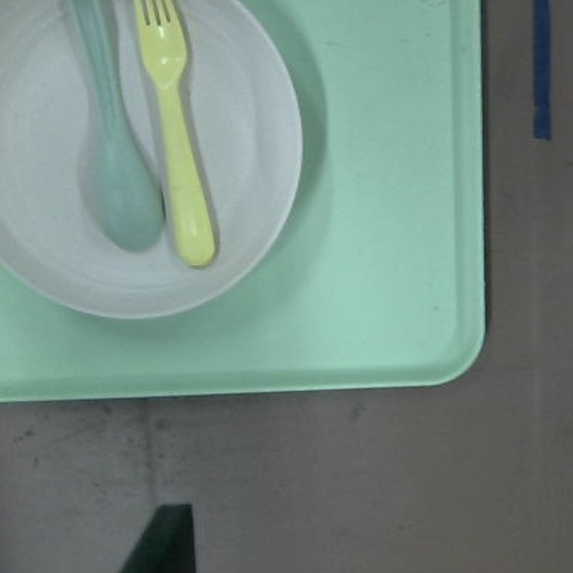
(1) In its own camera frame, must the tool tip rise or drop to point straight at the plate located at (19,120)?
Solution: up
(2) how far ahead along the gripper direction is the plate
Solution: roughly 24.1cm
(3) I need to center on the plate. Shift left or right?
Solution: left
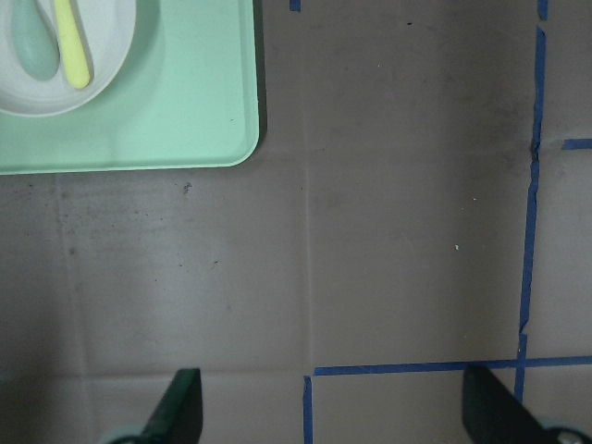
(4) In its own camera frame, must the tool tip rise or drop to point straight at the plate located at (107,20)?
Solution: up
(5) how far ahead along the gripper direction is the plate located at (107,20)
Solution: roughly 26.6cm
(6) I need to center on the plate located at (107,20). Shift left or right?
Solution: left
